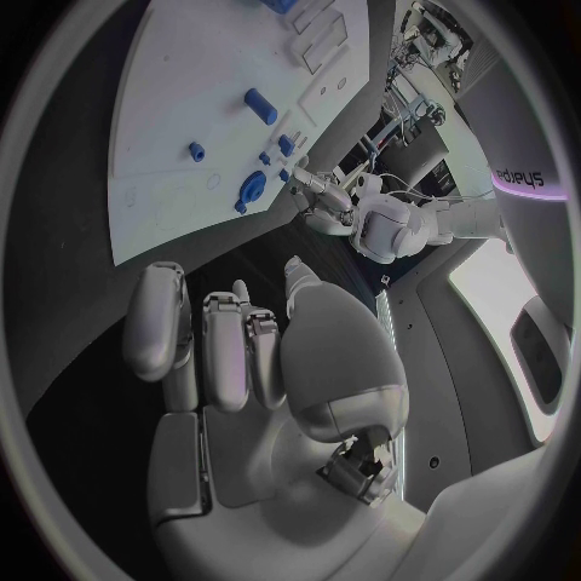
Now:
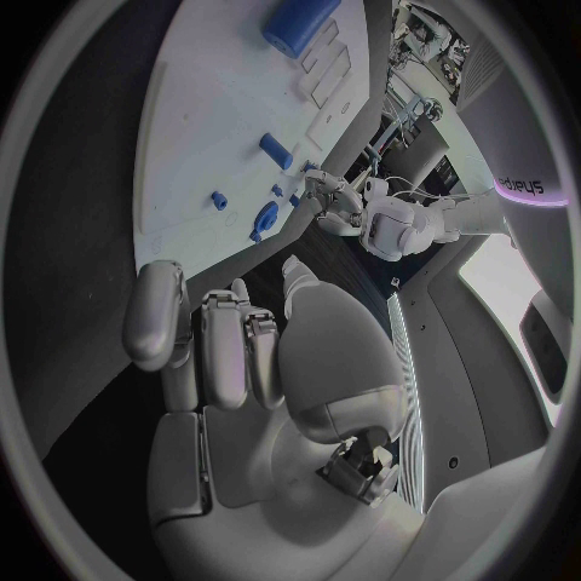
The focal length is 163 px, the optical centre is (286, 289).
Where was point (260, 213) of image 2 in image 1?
[246, 181]
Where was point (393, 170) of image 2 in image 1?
[391, 167]
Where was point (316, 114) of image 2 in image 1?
[309, 83]
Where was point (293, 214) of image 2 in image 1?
[283, 192]
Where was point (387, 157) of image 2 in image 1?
[386, 154]
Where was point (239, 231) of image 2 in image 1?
[222, 198]
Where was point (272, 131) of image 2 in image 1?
[259, 87]
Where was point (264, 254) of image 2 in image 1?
[251, 232]
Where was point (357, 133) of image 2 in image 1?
[355, 117]
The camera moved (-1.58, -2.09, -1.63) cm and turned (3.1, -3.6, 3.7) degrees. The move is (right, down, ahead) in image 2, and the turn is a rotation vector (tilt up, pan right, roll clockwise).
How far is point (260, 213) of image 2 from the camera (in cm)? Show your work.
Match in image 1: (246, 181)
Lens distortion: too large to triangulate
Depth ≈ 28.8 cm
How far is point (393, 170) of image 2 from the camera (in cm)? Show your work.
Match in image 1: (391, 167)
Lens distortion: too large to triangulate
Depth ≈ 114.7 cm
